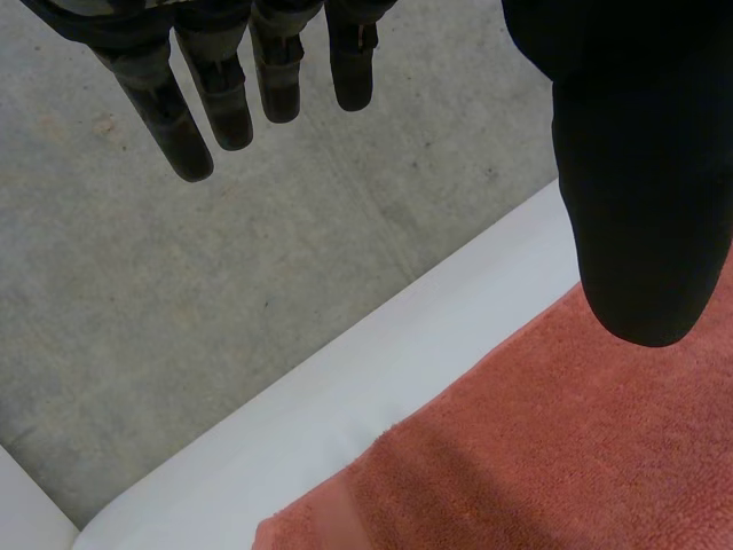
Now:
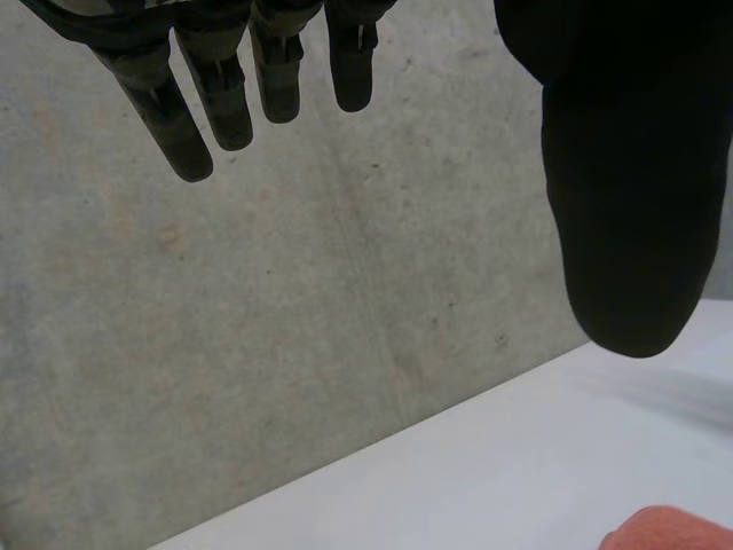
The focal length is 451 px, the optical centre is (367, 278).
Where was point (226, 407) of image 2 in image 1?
[217, 295]
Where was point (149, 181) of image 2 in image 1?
[63, 69]
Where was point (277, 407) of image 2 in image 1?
[271, 285]
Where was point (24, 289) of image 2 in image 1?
out of view
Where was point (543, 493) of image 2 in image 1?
[560, 265]
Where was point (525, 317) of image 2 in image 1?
[510, 144]
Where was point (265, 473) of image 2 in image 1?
[277, 356]
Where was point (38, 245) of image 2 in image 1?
out of view
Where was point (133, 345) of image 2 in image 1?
[100, 250]
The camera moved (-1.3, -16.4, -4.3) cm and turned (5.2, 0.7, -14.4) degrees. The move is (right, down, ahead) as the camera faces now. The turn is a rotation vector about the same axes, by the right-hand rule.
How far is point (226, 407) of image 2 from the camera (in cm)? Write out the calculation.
Same point in image 1: (217, 295)
Lens distortion: small
With the camera's turn undone = (217, 295) rotated by (-5.2, -0.7, 14.4) degrees = (206, 297)
Parallax in y = 297 - 407 = -110 px
Pixels from centre = 297 - 278 = 19 px
Depth = (focal length · move down - pixels from centre · move ahead) / parallax = (451 · (-16.4) - 19 · (-4.3)) / (-110) = (-7396.4 - (-81.7)) / (-110) = -7314.7 / (-110) = 66.5 cm
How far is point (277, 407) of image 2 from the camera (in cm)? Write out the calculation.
Same point in image 1: (271, 285)
Lens distortion: small
With the camera's turn undone = (271, 285) rotated by (-5.2, -0.7, 14.4) degrees = (261, 301)
Parallax in y = 301 - 407 = -106 px
Pixels from centre = 301 - 278 = 23 px
Depth = (focal length · move down - pixels from centre · move ahead) / parallax = (451 · (-16.4) - 23 · (-4.3)) / (-106) = (-7396.4 - (-98.9)) / (-106) = -7297.5 / (-106) = 68.8 cm
